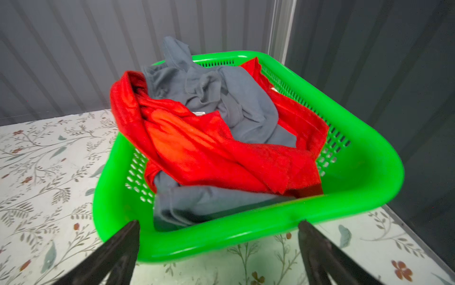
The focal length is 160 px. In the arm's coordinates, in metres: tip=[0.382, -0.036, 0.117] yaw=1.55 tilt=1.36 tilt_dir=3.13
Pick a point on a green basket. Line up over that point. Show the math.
Green basket: at (222, 232)
Where the gripper would land: (219, 242)
Gap right in the picture ≈ 0.002 m
Gap up in the picture ≈ 0.006 m
Picture right, in the arm's axes = (cos(yaw), sin(yaw)) = (cos(1.55), sin(1.55)) = (0.021, 1.000)
Picture up, in the arm's axes = (-sin(yaw), cos(yaw)) = (-1.000, 0.021)
Move = gap right × picture right + gap up × picture up = 0.002 × (0.021, 1.000) + 0.006 × (-1.000, 0.021) = (-0.006, 0.002) m
New position = tip + move = (0.382, -0.036) + (-0.006, 0.002) = (0.376, -0.034) m
Length of the move = √((-0.006)² + 0.002²) = 0.006 m
Lined up already (within 0.02 m)? 0.006 < 0.02, so yes
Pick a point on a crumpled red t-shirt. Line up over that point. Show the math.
Crumpled red t-shirt: at (209, 147)
Where the gripper would land: (219, 242)
Gap right in the picture ≈ -0.010 m
Gap up in the picture ≈ 0.080 m
Picture right, in the arm's axes = (cos(yaw), sin(yaw)) = (cos(1.55), sin(1.55)) = (0.021, 1.000)
Picture up, in the arm's axes = (-sin(yaw), cos(yaw)) = (-1.000, 0.021)
Move = gap right × picture right + gap up × picture up = -0.010 × (0.021, 1.000) + 0.080 × (-1.000, 0.021) = (-0.080, -0.008) m
New position = tip + move = (0.382, -0.036) + (-0.080, -0.008) = (0.302, -0.044) m
Length of the move = √((-0.080)² + (-0.008)²) = 0.080 m
Lined up already (within 0.02 m)? 0.080 ≥ 0.02, so no
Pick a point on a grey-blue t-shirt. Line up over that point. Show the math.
Grey-blue t-shirt: at (222, 94)
Where the gripper would land: (219, 242)
Gap right in the picture ≈ 0.006 m
Gap up in the picture ≈ 0.207 m
Picture right, in the arm's axes = (cos(yaw), sin(yaw)) = (cos(1.55), sin(1.55)) = (0.021, 1.000)
Picture up, in the arm's axes = (-sin(yaw), cos(yaw)) = (-1.000, 0.021)
Move = gap right × picture right + gap up × picture up = 0.006 × (0.021, 1.000) + 0.207 × (-1.000, 0.021) = (-0.207, 0.010) m
New position = tip + move = (0.382, -0.036) + (-0.207, 0.010) = (0.175, -0.026) m
Length of the move = √((-0.207)² + 0.010²) = 0.207 m
Lined up already (within 0.02 m)? 0.207 ≥ 0.02, so no
